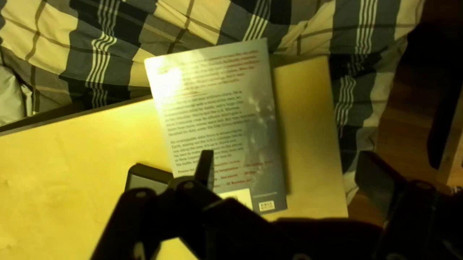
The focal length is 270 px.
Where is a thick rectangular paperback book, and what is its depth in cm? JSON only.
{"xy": [211, 81], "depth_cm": 22.9}
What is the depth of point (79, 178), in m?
0.285
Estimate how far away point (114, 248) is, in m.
0.080
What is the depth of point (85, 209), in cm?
29.6
